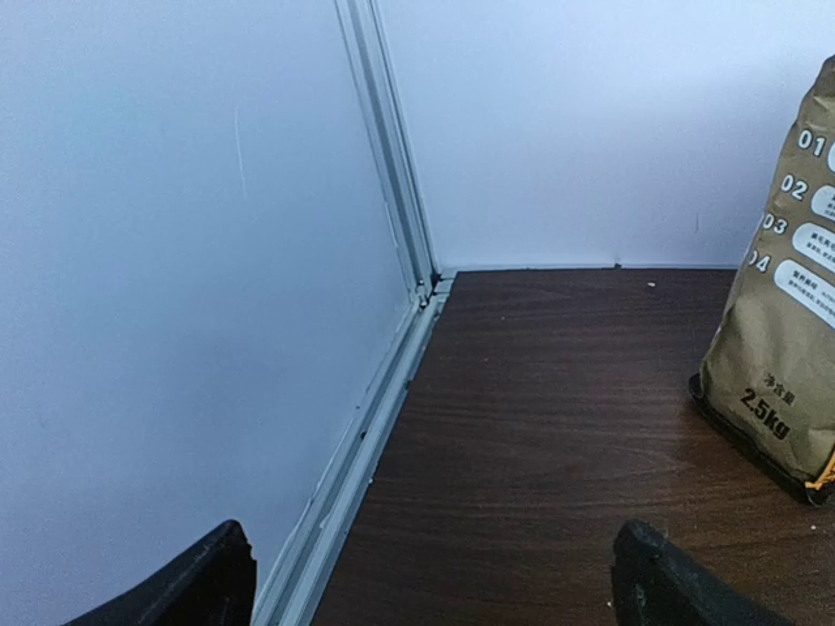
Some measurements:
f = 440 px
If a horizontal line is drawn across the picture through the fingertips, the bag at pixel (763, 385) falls above it.
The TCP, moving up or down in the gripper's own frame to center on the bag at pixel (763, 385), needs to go 0.9 inches down.
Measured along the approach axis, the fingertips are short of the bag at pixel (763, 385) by 4.0 inches.
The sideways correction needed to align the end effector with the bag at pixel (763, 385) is 7.2 inches to the right.
